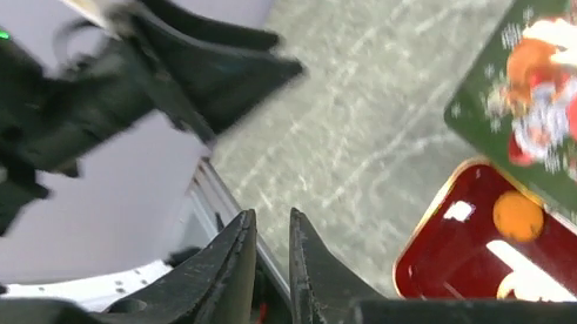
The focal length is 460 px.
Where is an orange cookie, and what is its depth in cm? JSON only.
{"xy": [517, 216], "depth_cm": 40.0}
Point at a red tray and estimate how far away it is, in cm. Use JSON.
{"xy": [460, 257], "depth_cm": 44.5}
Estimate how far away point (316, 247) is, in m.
0.11
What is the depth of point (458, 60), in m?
0.48
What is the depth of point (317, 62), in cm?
65.5
